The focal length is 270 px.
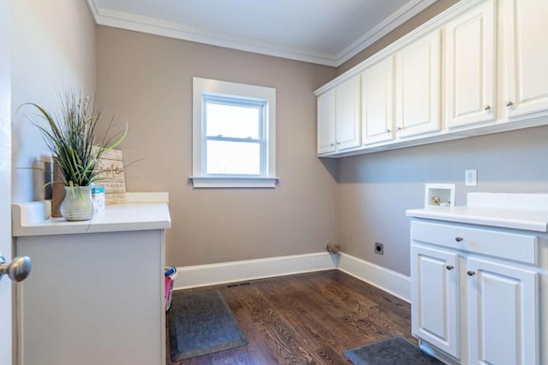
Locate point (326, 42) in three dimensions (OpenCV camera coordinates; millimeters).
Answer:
(575, -1538, 3035)

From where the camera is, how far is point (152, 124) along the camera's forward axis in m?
2.65

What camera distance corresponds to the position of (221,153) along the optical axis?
9.73 ft

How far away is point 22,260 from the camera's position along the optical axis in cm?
56

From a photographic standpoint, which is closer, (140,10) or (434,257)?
(434,257)

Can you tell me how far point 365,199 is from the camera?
2.94 m

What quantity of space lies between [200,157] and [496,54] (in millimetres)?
2410

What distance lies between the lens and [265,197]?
10.0 ft

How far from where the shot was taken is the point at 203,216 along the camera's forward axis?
2.81 metres

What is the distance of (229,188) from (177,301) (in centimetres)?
119

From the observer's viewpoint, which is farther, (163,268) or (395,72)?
(395,72)

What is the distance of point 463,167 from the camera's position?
2.03 metres

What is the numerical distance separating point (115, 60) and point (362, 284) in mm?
3252

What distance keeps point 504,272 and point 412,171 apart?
50.7 inches

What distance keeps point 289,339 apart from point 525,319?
1.26 meters

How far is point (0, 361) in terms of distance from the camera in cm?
58

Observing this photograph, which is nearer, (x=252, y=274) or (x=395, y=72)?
(x=395, y=72)

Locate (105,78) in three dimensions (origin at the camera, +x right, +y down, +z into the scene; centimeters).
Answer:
(-155, -96, 251)

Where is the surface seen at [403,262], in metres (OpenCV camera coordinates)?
(1.18, 0.73, 2.48)

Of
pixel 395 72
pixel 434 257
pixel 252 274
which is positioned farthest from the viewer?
pixel 252 274

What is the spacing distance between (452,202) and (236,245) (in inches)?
79.8

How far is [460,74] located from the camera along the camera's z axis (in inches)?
69.6

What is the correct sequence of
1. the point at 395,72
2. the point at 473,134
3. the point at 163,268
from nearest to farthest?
the point at 163,268
the point at 473,134
the point at 395,72
